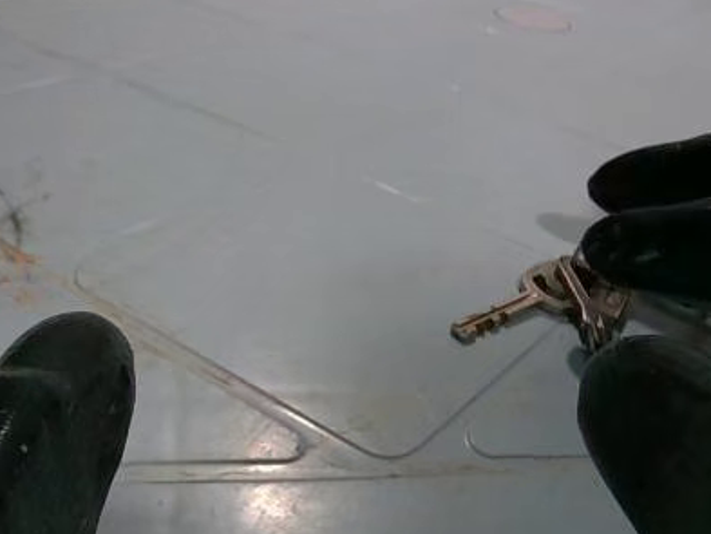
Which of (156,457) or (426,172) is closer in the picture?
(156,457)

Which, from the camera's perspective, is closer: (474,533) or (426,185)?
(474,533)

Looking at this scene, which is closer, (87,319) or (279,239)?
(87,319)

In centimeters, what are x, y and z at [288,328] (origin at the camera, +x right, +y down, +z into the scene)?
(-1.9, 1.7, 20.1)

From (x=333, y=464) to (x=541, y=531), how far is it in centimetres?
4.7

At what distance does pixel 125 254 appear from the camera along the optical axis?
0.217 m

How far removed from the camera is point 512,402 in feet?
0.625

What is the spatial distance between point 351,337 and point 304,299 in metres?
0.020

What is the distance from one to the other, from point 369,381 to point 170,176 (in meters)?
0.116

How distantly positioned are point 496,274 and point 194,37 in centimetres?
22.9

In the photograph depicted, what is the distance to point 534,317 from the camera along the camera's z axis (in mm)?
220

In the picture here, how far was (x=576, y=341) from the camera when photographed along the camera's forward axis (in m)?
0.214

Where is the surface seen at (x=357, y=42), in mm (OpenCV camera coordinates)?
(0, -125, 414)

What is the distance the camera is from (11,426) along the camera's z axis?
0.219 feet

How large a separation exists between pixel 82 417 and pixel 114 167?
19.5 centimetres

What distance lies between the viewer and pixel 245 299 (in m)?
0.208

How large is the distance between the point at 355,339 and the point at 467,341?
0.032 meters

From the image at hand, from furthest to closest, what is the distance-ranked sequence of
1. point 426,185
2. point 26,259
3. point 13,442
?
point 426,185 > point 26,259 > point 13,442

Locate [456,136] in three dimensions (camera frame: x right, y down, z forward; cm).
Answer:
(4.3, -5.6, 32.3)

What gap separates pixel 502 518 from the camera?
0.160 metres

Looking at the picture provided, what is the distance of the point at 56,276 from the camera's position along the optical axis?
20.4 centimetres

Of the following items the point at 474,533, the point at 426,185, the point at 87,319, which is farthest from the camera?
the point at 426,185

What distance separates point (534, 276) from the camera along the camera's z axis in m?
0.234
